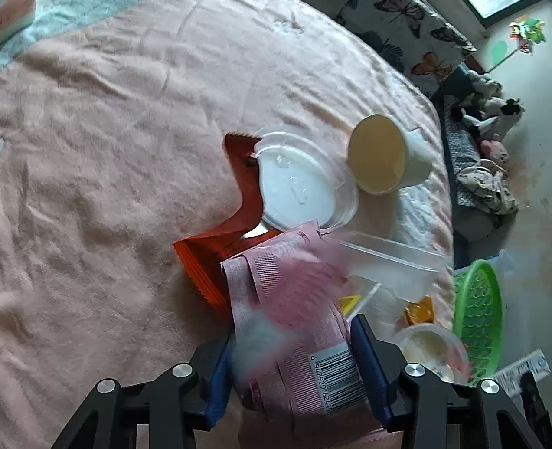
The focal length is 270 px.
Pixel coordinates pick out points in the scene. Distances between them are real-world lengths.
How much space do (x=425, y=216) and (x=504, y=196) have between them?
920mm

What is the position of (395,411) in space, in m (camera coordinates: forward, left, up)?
(0.056, -0.033, -0.052)

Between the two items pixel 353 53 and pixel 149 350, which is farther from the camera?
pixel 353 53

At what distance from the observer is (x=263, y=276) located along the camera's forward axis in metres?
0.114

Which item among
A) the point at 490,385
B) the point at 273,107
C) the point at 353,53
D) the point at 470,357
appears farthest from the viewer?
the point at 470,357

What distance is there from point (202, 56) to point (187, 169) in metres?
0.130

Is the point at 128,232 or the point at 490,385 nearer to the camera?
the point at 490,385

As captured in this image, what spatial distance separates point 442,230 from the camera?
0.312m

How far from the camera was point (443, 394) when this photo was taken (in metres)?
0.054

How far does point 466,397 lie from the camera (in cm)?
5.7

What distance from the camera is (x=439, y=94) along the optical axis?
1.034 m

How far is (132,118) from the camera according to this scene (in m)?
0.166

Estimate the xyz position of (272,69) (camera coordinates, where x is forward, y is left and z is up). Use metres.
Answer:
(0.248, 0.007, 0.165)

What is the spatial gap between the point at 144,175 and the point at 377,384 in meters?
0.172

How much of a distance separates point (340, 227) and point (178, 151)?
0.143m

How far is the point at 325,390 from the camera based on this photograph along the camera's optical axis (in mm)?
87

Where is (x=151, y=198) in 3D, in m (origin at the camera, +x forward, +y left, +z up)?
(0.158, 0.080, 0.018)

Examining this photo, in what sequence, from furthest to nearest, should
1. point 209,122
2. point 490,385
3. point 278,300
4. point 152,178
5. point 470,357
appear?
point 470,357 > point 209,122 > point 152,178 > point 278,300 > point 490,385

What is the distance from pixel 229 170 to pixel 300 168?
63mm

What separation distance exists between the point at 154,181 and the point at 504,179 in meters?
1.302

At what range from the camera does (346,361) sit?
93 millimetres

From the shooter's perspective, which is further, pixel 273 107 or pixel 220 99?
pixel 273 107

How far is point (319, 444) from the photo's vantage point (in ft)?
0.267
